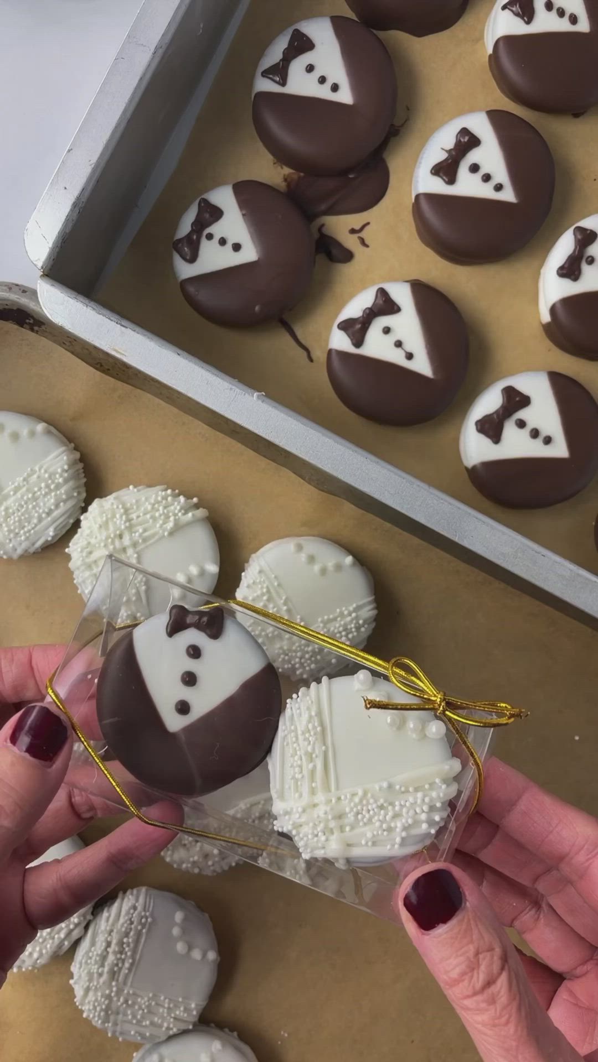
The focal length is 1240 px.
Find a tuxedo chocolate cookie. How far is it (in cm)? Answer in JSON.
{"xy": [189, 700], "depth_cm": 33.2}
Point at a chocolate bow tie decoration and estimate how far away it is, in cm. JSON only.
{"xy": [197, 230], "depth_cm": 44.5}
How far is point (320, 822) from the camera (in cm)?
32.7
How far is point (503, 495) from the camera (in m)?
0.44
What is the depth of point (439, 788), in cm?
32.8
